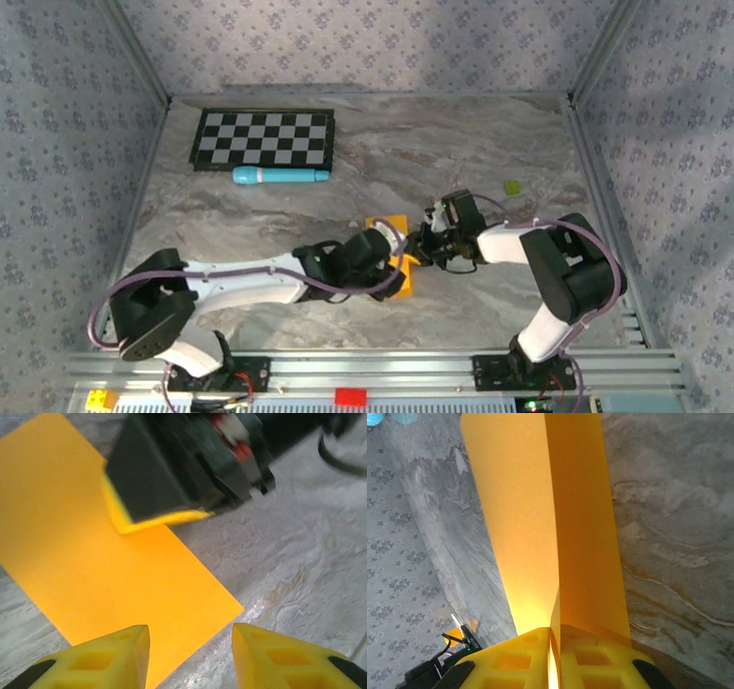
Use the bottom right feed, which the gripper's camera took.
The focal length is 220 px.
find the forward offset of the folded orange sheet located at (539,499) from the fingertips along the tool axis ~17 millimetres
